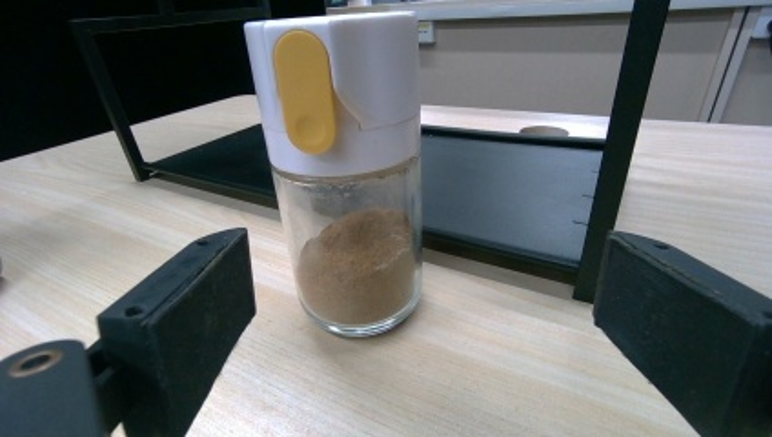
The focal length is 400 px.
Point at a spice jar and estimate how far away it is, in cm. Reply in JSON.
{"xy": [334, 62], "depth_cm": 13.6}
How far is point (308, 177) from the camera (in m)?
0.162
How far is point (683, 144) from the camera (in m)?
0.420
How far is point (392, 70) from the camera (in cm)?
14.7
